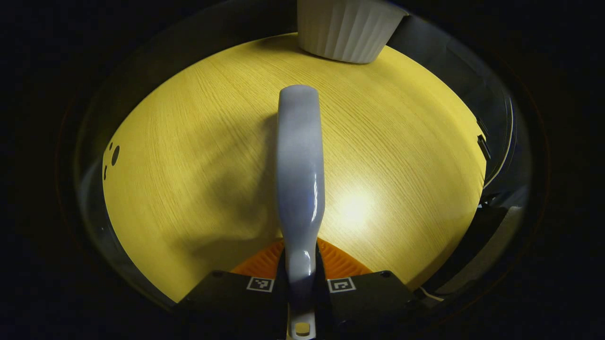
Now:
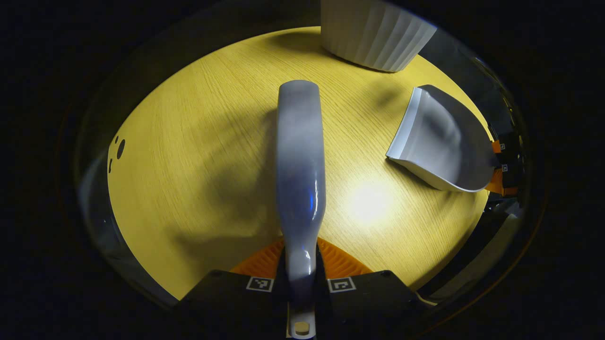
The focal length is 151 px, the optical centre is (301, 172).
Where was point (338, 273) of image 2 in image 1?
on the gripper
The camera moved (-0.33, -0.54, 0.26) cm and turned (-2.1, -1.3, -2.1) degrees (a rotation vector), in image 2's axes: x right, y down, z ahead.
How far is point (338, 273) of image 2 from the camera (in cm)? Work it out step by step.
Match in image 1: it moves with the camera, so can't triangulate
Depth by eye ≈ 7.3 cm
